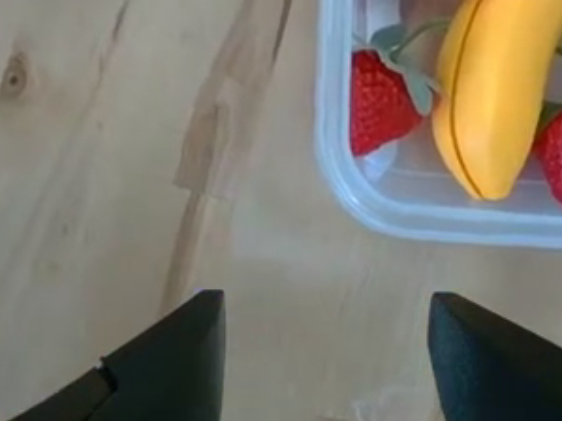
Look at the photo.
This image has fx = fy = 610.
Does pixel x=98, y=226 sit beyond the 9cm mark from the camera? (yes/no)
Yes
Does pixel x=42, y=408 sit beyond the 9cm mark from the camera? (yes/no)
No
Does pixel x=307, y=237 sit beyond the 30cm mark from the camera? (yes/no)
No
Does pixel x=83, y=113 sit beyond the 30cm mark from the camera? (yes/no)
No
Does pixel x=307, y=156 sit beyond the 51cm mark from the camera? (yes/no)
No
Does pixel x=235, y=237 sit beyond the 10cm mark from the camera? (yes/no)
Yes
